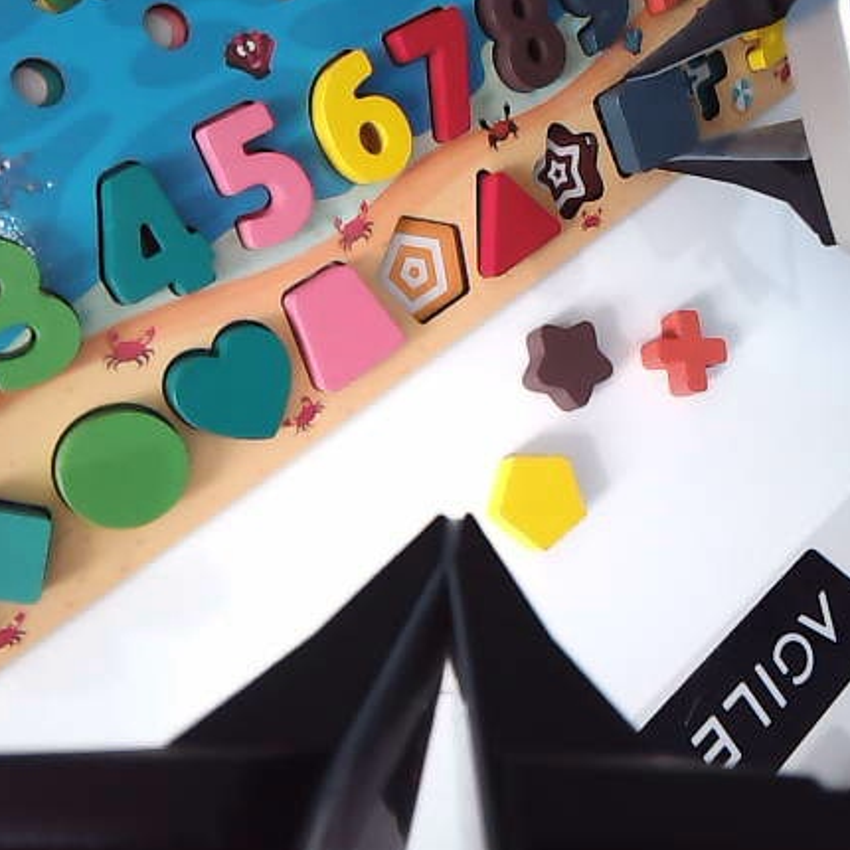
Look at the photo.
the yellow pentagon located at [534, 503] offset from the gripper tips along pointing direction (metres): 0.155
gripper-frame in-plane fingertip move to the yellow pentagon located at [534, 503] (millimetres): right by 11, then down by 93
